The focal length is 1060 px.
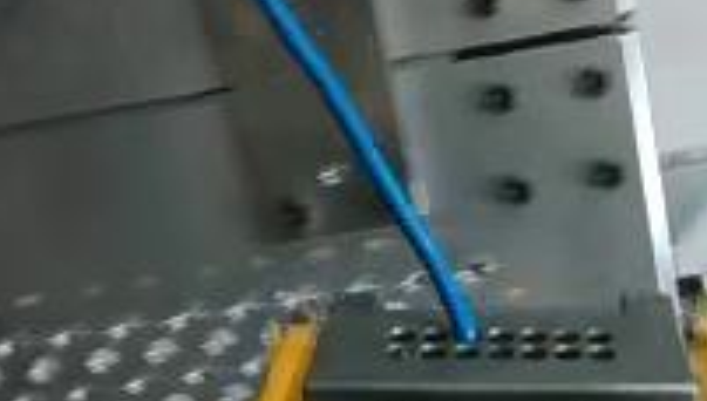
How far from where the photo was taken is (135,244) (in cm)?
36.6

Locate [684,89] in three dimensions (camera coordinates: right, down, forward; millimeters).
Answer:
(119, -41, 378)

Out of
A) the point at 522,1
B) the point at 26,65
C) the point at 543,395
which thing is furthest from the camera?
the point at 26,65

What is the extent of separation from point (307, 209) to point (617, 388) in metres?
0.240

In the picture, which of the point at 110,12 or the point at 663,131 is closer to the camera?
the point at 110,12

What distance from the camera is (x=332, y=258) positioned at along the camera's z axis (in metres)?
0.359

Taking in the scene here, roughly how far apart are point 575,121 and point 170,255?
141mm

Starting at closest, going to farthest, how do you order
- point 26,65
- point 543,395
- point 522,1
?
point 543,395 < point 522,1 < point 26,65

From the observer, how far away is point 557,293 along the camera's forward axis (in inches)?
13.84

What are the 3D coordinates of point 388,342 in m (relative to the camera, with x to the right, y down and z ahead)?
(0.004, 0.017, 0.129)

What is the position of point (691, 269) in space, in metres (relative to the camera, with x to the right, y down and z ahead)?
(0.125, 0.025, 0.381)

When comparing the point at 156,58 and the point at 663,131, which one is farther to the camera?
the point at 663,131

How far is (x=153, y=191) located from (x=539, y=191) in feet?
0.416

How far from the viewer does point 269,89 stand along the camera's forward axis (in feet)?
1.141

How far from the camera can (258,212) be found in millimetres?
359

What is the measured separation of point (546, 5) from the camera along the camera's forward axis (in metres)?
0.338

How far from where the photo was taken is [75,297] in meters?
0.372

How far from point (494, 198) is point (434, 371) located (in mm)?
231

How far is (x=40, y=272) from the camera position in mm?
372

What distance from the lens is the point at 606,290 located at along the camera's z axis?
34.9 centimetres

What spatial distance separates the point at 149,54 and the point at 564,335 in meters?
0.253

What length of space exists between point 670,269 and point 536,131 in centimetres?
6.7

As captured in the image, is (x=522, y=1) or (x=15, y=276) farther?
(x=15, y=276)
